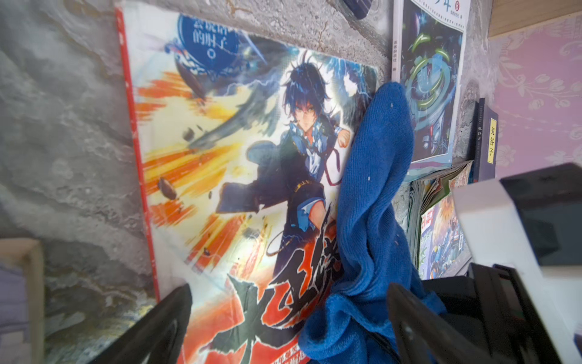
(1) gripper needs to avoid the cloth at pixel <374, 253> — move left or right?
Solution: left
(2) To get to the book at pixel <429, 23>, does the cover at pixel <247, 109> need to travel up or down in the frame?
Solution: up
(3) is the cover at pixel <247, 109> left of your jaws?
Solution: yes
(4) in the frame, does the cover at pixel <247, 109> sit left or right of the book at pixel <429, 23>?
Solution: left
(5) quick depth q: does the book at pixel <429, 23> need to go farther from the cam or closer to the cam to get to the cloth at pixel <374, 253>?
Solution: closer
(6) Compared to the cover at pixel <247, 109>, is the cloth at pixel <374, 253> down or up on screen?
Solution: down
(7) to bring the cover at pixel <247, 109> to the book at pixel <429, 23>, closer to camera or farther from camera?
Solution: farther
